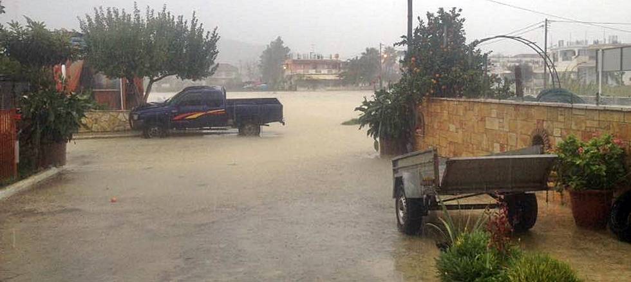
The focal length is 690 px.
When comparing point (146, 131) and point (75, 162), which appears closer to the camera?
point (75, 162)

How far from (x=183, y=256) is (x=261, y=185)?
247 inches

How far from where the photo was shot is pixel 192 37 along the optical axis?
32.4 meters

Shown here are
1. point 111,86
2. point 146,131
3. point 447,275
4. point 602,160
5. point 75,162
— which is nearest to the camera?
point 447,275

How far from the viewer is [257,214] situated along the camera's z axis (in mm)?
10641

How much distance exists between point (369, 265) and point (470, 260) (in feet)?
4.59

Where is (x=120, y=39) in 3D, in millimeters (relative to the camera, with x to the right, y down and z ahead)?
(-8625, -4491, 30531)

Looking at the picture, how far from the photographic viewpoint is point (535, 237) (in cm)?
860

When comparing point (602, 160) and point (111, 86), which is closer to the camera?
point (602, 160)

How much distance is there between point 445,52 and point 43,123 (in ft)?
33.3

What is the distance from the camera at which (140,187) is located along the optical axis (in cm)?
1402

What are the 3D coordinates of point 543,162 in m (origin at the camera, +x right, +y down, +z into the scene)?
(2.64, 0.25, 8.00)

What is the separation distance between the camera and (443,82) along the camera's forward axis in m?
17.8

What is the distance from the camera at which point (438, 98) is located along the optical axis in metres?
17.4

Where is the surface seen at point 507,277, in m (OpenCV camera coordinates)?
(1.58, 1.13, 5.70)

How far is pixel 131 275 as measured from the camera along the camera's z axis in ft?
22.9

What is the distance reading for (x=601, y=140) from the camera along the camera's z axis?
28.7 feet

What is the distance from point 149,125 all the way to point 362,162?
42.1 ft

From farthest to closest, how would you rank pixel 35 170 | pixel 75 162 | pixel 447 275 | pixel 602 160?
pixel 75 162, pixel 35 170, pixel 602 160, pixel 447 275

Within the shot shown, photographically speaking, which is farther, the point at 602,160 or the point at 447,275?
the point at 602,160

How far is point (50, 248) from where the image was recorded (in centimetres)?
841

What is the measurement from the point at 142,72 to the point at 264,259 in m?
24.4

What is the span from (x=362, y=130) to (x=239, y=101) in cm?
572
